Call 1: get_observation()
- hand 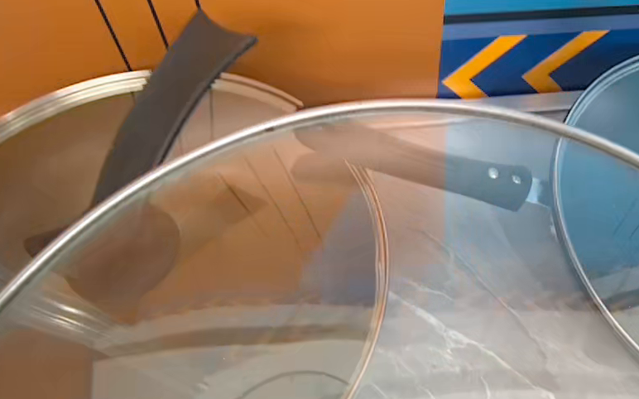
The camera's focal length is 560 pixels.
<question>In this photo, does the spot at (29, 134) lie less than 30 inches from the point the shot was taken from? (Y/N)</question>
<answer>Y</answer>
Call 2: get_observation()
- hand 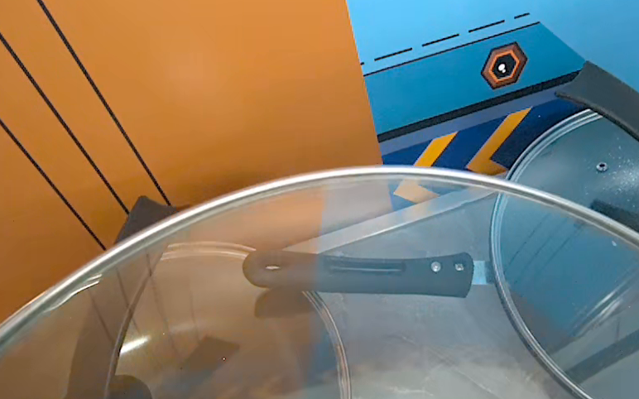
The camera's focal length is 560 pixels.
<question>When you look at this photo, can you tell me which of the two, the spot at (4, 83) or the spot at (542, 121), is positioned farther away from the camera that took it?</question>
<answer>The spot at (542, 121)</answer>
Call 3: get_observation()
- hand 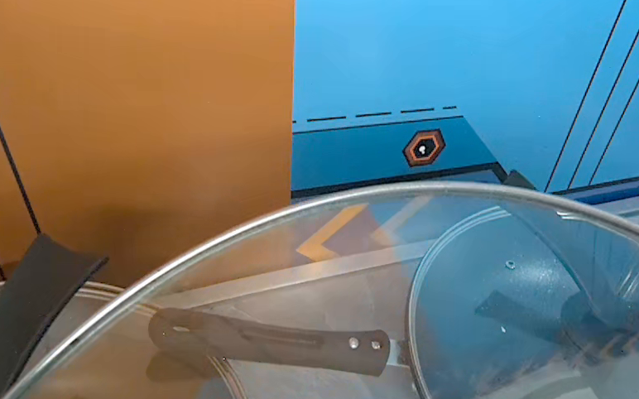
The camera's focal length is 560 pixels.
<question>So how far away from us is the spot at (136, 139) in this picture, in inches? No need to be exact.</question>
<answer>~19 inches</answer>
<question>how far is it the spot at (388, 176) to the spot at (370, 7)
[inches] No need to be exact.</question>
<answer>~7 inches</answer>
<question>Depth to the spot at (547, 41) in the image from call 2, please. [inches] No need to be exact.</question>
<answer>~20 inches</answer>
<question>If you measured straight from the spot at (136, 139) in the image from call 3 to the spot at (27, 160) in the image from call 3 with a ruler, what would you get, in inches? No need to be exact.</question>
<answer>~3 inches</answer>
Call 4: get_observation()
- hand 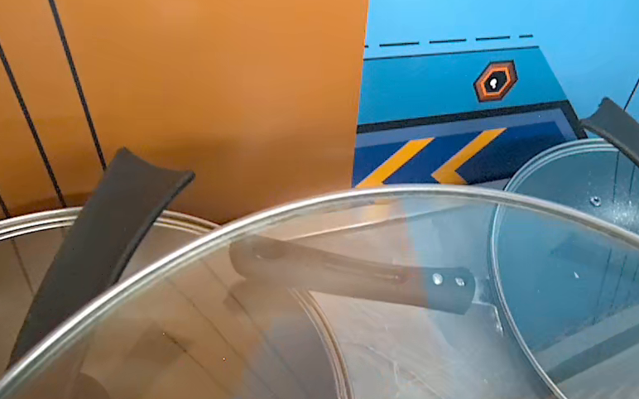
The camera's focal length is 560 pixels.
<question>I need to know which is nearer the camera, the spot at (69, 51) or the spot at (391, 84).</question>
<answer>The spot at (69, 51)</answer>
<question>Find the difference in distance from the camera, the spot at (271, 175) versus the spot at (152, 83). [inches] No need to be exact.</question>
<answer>~4 inches</answer>
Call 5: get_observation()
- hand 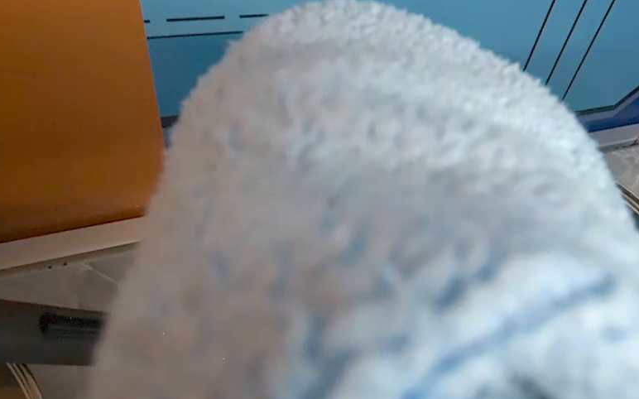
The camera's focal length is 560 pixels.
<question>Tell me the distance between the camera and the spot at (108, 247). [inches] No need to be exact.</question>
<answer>~18 inches</answer>
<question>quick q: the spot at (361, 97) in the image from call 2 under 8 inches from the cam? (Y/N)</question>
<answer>N</answer>
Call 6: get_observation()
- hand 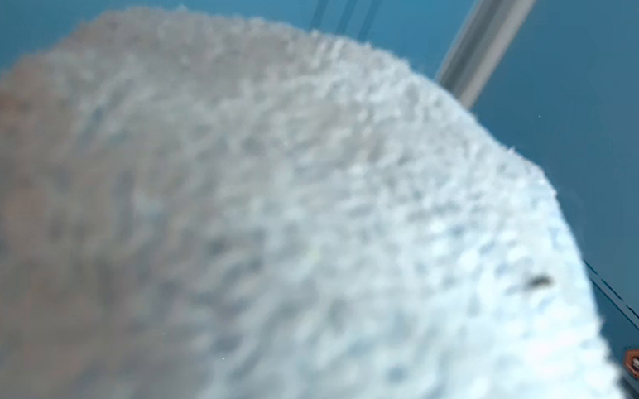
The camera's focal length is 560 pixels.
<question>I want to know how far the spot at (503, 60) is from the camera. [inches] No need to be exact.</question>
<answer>~28 inches</answer>
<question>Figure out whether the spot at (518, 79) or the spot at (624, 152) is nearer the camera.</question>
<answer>The spot at (624, 152)</answer>
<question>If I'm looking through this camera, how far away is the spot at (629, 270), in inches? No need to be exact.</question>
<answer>~25 inches</answer>
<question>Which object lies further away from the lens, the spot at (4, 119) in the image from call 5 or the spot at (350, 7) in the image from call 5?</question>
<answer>The spot at (4, 119) in the image from call 5</answer>
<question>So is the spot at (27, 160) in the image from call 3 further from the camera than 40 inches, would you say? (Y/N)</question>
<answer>N</answer>
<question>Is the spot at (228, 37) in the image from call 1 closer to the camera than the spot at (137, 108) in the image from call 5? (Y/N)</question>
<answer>Y</answer>
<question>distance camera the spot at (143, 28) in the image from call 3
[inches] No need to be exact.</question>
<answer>~16 inches</answer>
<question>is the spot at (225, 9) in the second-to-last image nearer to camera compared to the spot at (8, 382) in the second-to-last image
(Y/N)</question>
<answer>N</answer>
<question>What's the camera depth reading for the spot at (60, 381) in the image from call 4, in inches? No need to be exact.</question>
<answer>~6 inches</answer>
